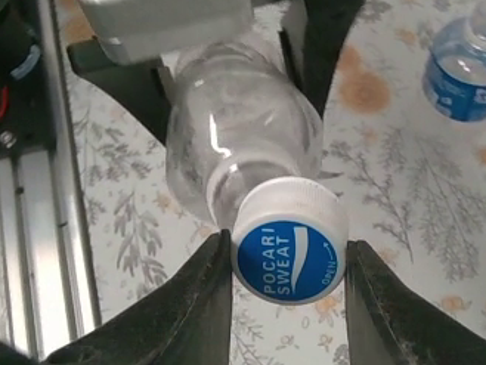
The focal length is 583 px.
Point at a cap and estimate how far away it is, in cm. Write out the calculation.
Position in the image: (291, 250)
Edges: (289, 178), (289, 303)
Apparent span = 303 − 178 = 125 px
True span ≈ 3.1 cm
Distance from the camera = focal length × true span / apparent span = 583 × 3.1 / 125 = 14.5 cm
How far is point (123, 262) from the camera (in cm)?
44.9
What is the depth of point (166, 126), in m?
0.250
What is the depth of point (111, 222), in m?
0.463
